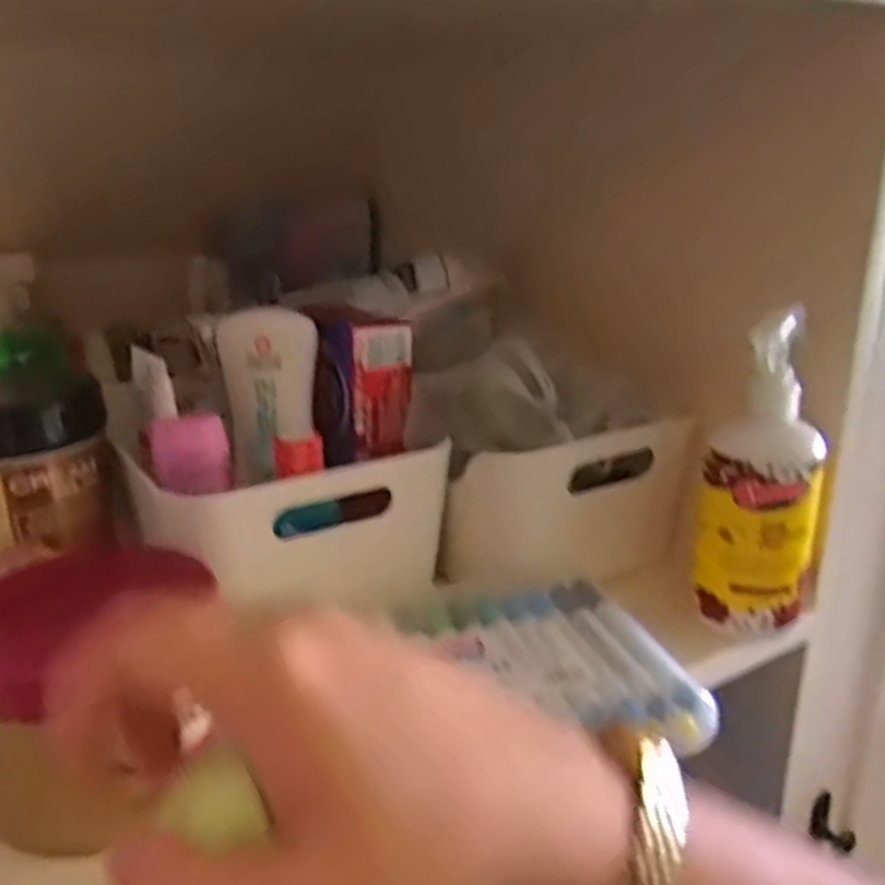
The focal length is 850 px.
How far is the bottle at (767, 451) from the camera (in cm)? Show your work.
Edges: (790, 307), (745, 635)
Real span ≈ 18.2 cm
Span in the image = sqrt((790 - 745)^2 + (635 - 307)^2) = 331 px
Distance from the camera = focal length * real span / span in the image = 850 * 18.2 / 331 = 46.7 cm
